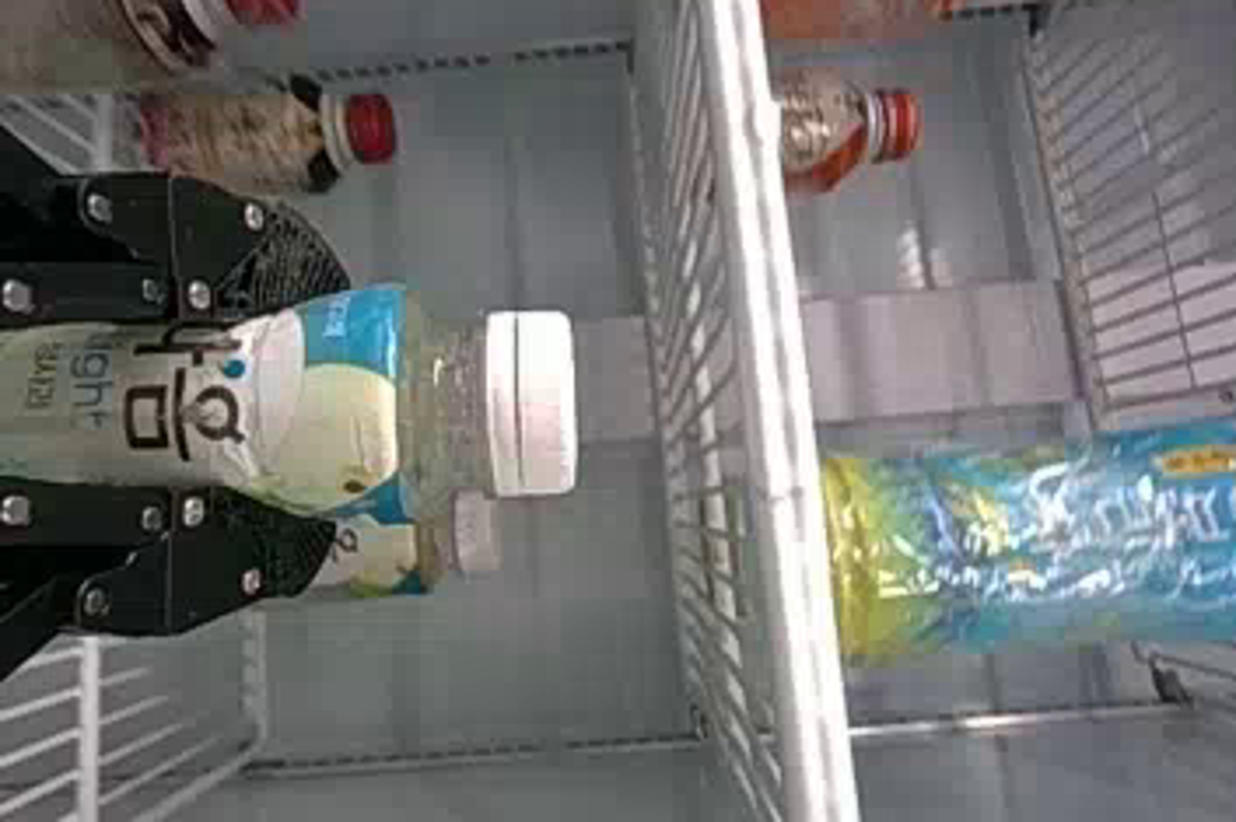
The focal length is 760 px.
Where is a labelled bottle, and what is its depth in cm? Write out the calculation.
Location: (278, 141)
Edge pixels: (141, 134), (393, 134)
Size in the image = 393 - 141 = 252 px
True size: about 12.7 cm
Distance from the camera = focal length * true size / size in the image = 760 * 12.7 / 252 = 38.3 cm
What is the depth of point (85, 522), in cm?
11.2
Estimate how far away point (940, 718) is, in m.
0.457
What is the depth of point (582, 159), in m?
0.549
